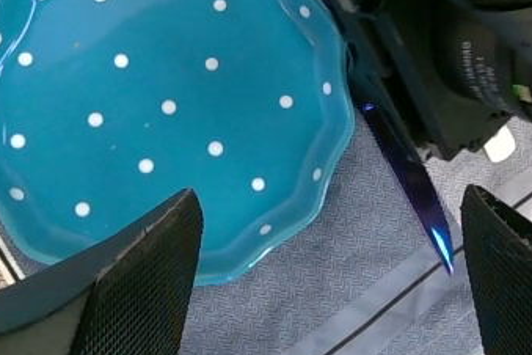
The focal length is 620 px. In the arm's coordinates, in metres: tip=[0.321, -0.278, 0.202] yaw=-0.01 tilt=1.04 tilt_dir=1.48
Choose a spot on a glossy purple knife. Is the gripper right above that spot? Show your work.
Glossy purple knife: pixel (422, 197)
Going straight down, the gripper lands at: (291, 212)
Offset right in the picture ≈ 0.069 m
Offset up in the picture ≈ 0.008 m
Picture right, in the arm's axes = (cos(yaw), sin(yaw)) = (cos(-0.01), sin(-0.01)) = (1.000, -0.010)
Picture up, in the arm's axes = (-sin(yaw), cos(yaw)) = (0.010, 1.000)
Move = offset right × picture right + offset up × picture up = 0.069 × (1.000, -0.010) + 0.008 × (0.010, 1.000) = (0.069, 0.007) m
New position = tip + move = (0.321, -0.278) + (0.069, 0.007) = (0.390, -0.271) m
Length of the move = √(0.069² + 0.007²) = 0.069 m
Lined up (within 0.02 m)? 0.069 ≥ 0.02, so no
